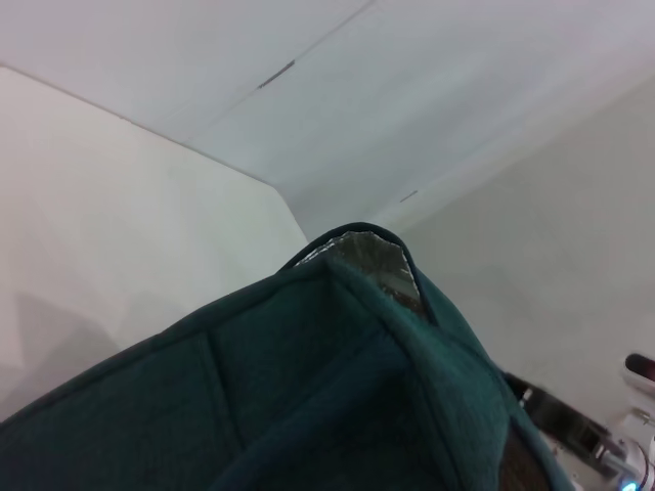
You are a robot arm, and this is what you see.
which farther the spot at (x=542, y=309) vs the spot at (x=330, y=18): spot at (x=542, y=309)
the spot at (x=155, y=278) distance from viewpoint (m): 0.454
the spot at (x=531, y=96) observed depth (m): 1.140
the spot at (x=594, y=99) observed depth (m): 1.413
camera depth of the spot at (x=209, y=248) (m): 0.573
the spot at (x=594, y=99) distance from the spot at (x=209, y=248) (m): 1.152
the spot at (x=280, y=55) distance to camera (m): 0.591
